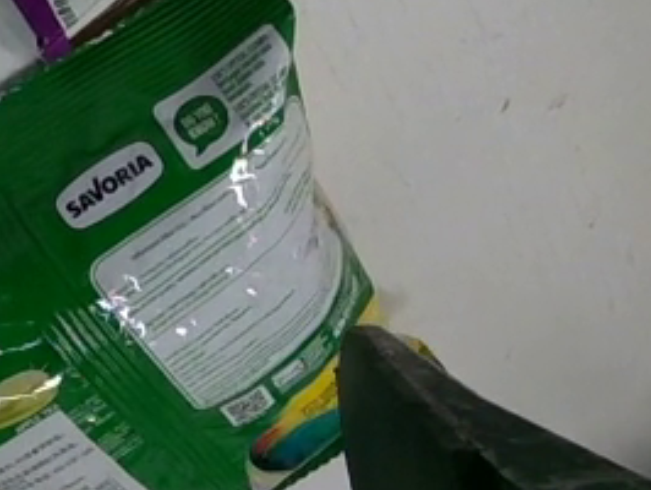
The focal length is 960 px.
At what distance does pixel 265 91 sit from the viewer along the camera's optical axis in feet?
0.610

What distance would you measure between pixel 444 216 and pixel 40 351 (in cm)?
13.9

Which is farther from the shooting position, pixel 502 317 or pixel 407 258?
pixel 502 317

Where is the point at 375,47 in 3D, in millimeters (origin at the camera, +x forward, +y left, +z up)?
(232, -11, 46)

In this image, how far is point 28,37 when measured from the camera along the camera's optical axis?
7.02 inches

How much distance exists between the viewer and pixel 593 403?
0.431 m

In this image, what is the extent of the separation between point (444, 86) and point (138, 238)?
0.334 feet

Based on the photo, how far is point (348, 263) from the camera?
9.64 inches

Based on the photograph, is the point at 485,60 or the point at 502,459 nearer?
the point at 502,459

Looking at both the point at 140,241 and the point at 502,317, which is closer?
the point at 140,241

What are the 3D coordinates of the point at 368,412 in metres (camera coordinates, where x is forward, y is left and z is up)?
(0.130, -0.005, -0.022)

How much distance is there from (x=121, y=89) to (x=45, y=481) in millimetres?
91

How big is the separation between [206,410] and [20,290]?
0.061m

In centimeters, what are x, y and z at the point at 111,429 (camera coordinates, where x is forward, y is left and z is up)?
(21.1, 4.8, -4.1)

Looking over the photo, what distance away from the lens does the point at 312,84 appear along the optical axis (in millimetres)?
228

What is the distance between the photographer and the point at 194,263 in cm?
19.5

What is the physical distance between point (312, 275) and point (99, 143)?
61 mm

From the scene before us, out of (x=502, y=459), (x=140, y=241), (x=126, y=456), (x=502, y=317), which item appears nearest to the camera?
(x=502, y=459)

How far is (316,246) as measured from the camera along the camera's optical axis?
222mm

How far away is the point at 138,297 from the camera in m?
0.192

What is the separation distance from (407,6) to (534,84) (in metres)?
0.059

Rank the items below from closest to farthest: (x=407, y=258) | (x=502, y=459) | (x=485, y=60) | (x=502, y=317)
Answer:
(x=502, y=459)
(x=485, y=60)
(x=407, y=258)
(x=502, y=317)

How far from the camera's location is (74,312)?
0.616 ft
